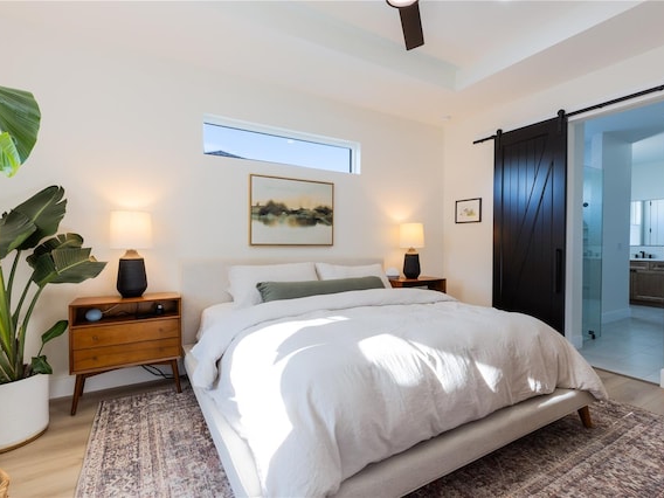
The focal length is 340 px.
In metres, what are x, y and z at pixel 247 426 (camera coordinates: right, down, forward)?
(-0.35, 0.73, 1.39)

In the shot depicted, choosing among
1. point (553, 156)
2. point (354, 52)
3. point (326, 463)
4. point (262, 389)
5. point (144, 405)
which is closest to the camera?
point (326, 463)

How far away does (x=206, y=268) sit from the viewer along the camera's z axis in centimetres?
298

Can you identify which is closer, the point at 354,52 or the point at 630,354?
the point at 354,52

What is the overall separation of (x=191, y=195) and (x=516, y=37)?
315 centimetres

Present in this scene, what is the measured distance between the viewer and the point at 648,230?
6.89 metres

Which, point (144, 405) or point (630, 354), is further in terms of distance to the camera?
point (630, 354)

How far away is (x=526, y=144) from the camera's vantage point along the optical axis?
3.71m

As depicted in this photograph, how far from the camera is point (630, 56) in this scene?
2954 millimetres

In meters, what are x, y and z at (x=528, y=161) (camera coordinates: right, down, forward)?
(2.10, -0.93, 3.69)

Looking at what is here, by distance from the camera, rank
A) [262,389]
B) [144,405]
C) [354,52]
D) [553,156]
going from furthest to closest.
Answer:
[553,156]
[354,52]
[144,405]
[262,389]

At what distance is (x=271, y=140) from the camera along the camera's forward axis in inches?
137

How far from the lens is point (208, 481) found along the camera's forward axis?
5.29ft

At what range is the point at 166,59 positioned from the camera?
2.85 meters

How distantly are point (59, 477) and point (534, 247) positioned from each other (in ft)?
13.8

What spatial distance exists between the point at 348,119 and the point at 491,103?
1625 millimetres

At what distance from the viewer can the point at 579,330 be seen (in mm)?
3747

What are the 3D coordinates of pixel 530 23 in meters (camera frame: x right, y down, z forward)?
(1.61, -1.84, 2.81)

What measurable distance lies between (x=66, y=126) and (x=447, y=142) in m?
4.14

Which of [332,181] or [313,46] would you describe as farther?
[332,181]

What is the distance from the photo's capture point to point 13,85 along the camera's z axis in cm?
237

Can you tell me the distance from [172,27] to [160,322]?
84.1 inches

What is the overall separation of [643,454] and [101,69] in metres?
4.35
